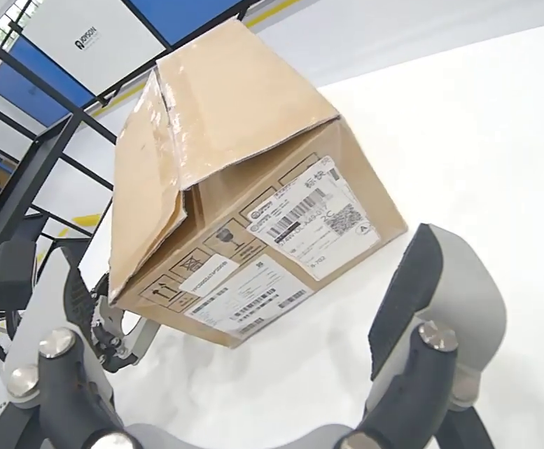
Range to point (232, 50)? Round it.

about 14 inches

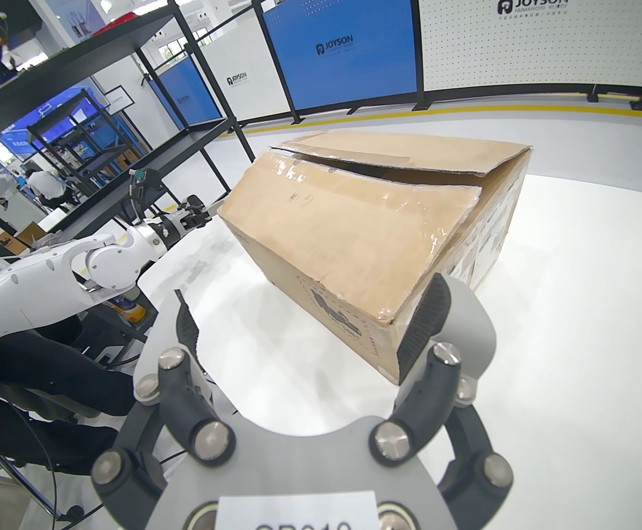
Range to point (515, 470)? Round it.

about 8 inches

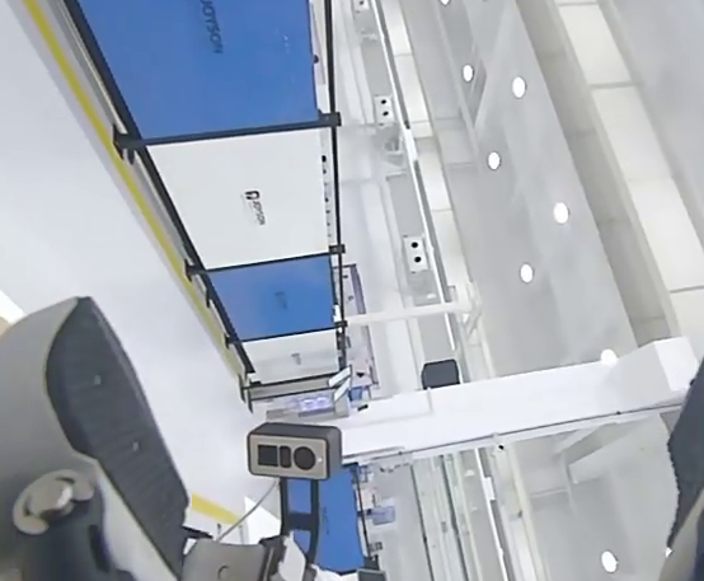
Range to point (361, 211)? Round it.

about 352 inches

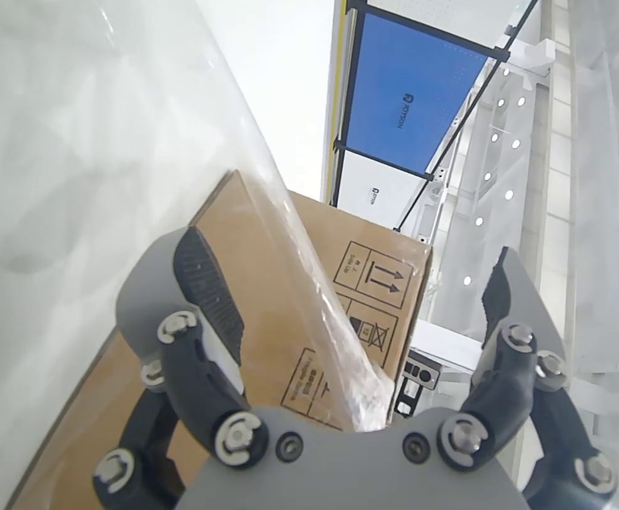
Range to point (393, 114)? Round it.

about 103 inches

